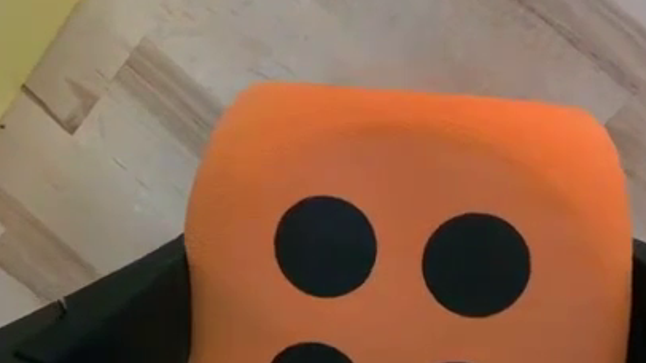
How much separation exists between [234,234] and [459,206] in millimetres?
37

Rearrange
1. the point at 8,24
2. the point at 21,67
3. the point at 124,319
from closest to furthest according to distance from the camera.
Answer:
the point at 124,319, the point at 8,24, the point at 21,67

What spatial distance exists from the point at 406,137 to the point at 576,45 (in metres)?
0.10

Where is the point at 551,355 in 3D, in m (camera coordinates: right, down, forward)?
(0.037, 0.029, 0.083)

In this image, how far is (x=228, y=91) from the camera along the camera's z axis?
16.9 centimetres

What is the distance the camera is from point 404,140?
8.2cm

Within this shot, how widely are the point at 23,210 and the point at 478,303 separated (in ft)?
0.56

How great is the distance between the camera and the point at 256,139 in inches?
3.41

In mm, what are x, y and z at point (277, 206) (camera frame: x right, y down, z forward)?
(-7, 4, 86)

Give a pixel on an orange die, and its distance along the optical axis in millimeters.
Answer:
[409, 319], 86 millimeters

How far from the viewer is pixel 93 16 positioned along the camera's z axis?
175 millimetres

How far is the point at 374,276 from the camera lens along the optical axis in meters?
0.09

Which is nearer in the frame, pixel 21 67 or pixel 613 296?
pixel 613 296

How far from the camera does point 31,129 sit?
0.609 ft

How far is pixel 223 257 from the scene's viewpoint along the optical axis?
0.293 feet

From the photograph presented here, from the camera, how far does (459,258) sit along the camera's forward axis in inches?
3.27

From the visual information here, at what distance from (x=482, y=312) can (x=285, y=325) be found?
0.108 ft

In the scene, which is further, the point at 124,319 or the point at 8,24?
the point at 8,24
